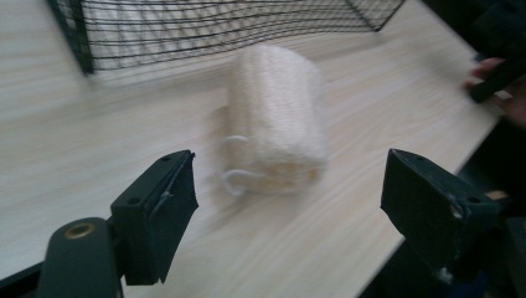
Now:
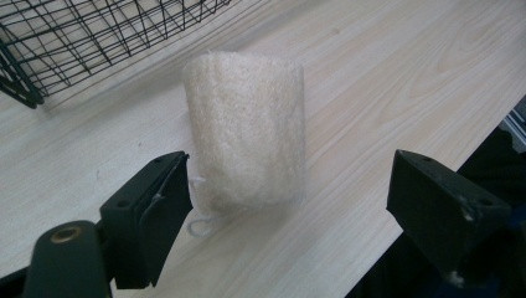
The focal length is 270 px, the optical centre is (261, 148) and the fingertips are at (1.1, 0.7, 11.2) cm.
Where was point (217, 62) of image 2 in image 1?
[270, 50]
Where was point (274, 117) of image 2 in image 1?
[309, 94]
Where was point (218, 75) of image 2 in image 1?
[270, 57]
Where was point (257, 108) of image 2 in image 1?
[297, 84]
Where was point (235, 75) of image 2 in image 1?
[283, 59]
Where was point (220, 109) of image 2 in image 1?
[269, 81]
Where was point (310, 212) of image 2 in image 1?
[319, 210]
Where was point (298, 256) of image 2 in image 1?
[309, 249]
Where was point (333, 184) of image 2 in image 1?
[336, 189]
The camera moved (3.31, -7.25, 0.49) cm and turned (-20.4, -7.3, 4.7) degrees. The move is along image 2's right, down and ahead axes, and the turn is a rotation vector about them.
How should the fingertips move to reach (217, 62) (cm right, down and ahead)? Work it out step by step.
Match in image 1: (270, 50)
Lens distortion: small
Without the rotation = (270, 50) rotated by (20.4, 7.3, -4.7) degrees = (297, -86)
Disparity in y = -86 - 62 = -148 px
Pixels from centre = -86 - 148 = -234 px
Depth = (focal length * move down - pixels from centre * move ahead) / disparity = (270 * (-7.25) - (-234) * 0.49) / (-148) = (-1957.5 - (-114.66)) / (-148) = -1842.84 / (-148) = 12.5 cm
Right of the camera = (x - centre x) * depth / focal length = (217 - 261) * 12.5 / 270 = -2.0 cm
Down from the camera = (y - centre y) * depth / focal length = (62 - 148) * 12.5 / 270 = -4.0 cm
From the fingertips = (right, down, depth) - fingertips = (-2.0, -4.0, 12.5) - (1.1, 0.7, 11.2) = (-3.1, -4.7, 1.3) cm
Between the fingers? no
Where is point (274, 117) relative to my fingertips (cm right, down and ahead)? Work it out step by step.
Match in image 1: (309, 94)
Lens distortion: small
Without the rotation = (309, 94) rotated by (20.4, 7.3, -4.7) degrees = (347, -29)
Disparity in y = -29 - 117 = -146 px
Pixels from centre = -29 - 148 = -177 px
Depth = (focal length * move down - pixels from centre * move ahead) / disparity = (270 * (-7.25) - (-177) * 0.49) / (-146) = (-1957.5 - (-86.73)) / (-146) = -1870.77 / (-146) = 12.8 cm
Right of the camera = (x - centre x) * depth / focal length = (274 - 261) * 12.8 / 270 = 0.6 cm
Down from the camera = (y - centre y) * depth / focal length = (117 - 148) * 12.8 / 270 = -1.5 cm
From the fingertips = (right, down, depth) - fingertips = (0.6, -1.5, 12.8) - (1.1, 0.7, 11.2) = (-0.5, -2.2, 1.6) cm
Between the fingers? no
